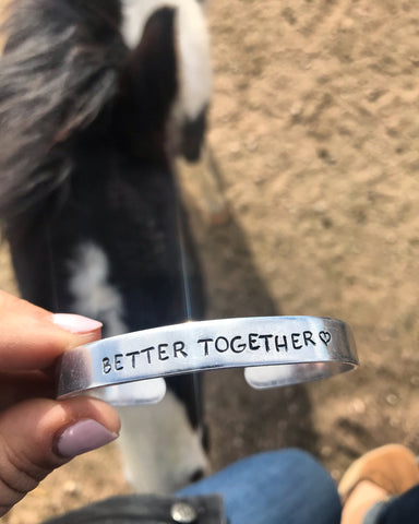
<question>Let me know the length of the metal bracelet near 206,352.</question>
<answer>My estimate is 62 millimetres.</answer>
